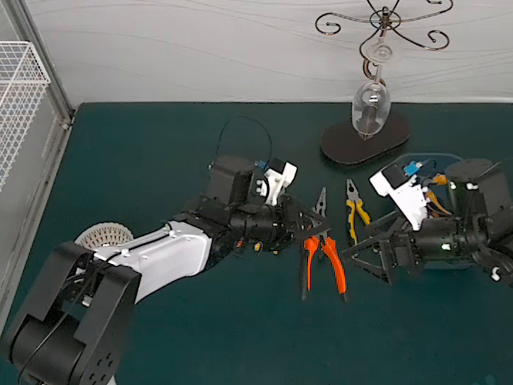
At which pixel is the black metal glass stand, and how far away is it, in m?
(343, 146), 1.152 m
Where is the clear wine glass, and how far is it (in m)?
(372, 105), 0.980 m
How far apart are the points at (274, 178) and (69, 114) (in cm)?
66.1
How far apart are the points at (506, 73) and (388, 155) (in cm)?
35.3
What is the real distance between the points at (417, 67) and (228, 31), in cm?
44.4
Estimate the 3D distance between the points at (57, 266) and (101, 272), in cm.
4.1
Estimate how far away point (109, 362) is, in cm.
49.5
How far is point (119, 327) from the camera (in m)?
0.488
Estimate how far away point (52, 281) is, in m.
0.499
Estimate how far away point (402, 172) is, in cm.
68.8
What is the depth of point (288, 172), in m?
0.870
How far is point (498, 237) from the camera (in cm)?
61.6
